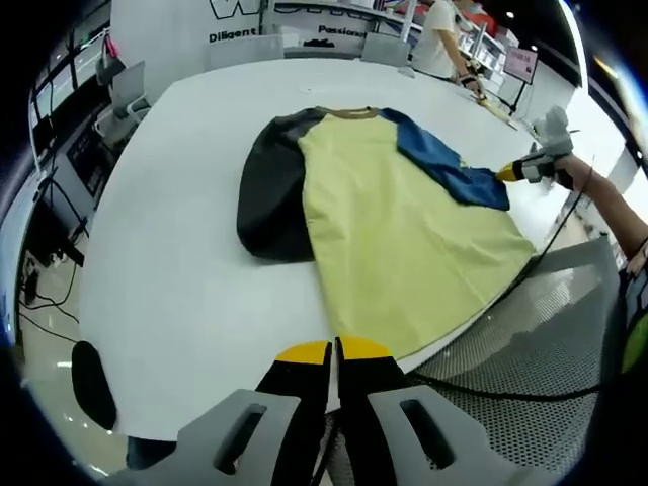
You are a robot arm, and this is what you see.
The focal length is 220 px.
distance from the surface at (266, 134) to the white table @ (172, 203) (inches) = 6.2
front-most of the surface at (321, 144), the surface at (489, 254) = surface at (489, 254)
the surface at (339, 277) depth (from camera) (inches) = 7.4
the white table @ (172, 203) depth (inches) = 8.8
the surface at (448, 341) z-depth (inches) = 6.7
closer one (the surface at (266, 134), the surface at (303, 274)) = surface at (303, 274)
